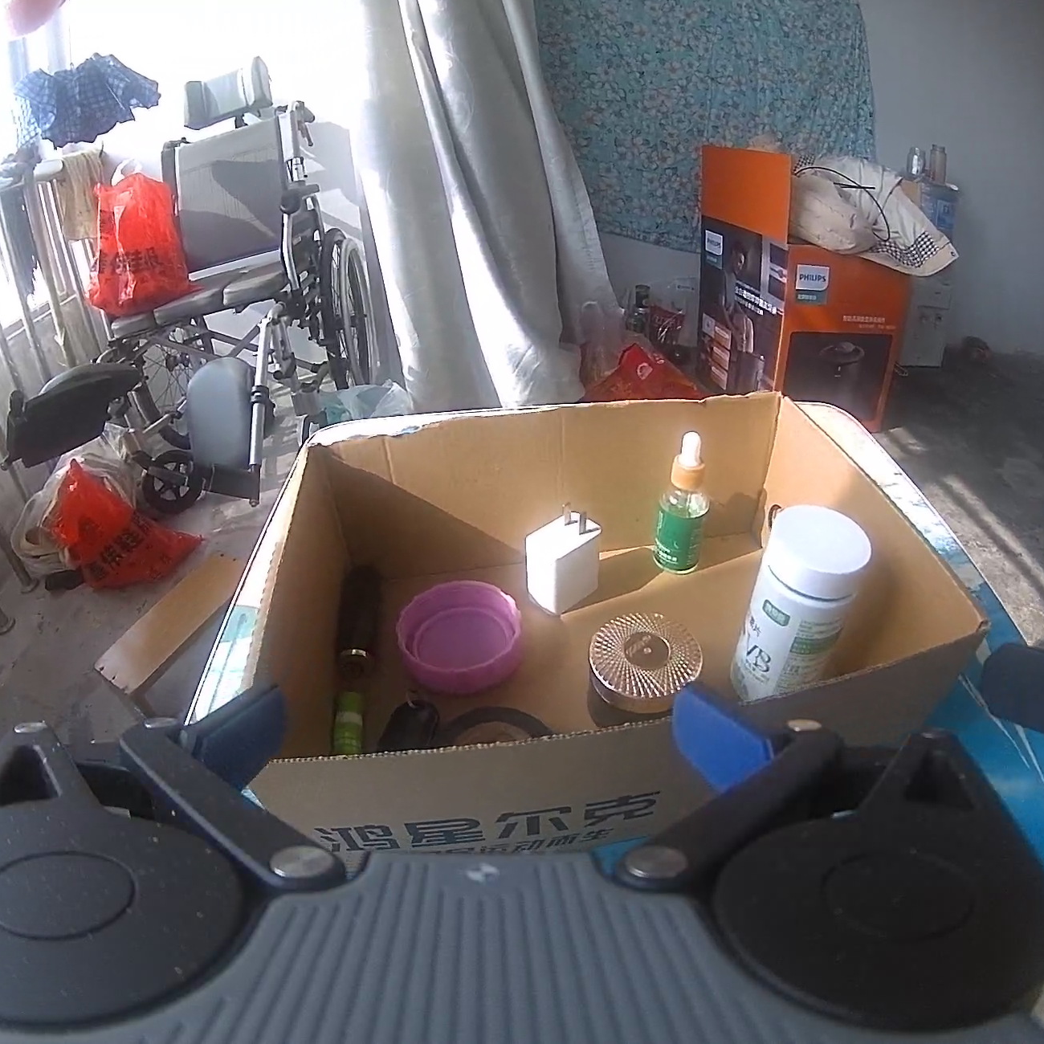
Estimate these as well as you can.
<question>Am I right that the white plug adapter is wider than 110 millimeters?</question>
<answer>no</answer>
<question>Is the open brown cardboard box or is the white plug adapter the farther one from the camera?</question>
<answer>the white plug adapter</answer>
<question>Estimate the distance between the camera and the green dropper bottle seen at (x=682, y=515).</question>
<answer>380 millimeters</answer>
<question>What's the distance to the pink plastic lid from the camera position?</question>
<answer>373 millimeters</answer>
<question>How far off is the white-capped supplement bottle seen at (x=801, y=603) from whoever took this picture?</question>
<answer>257 millimeters</answer>
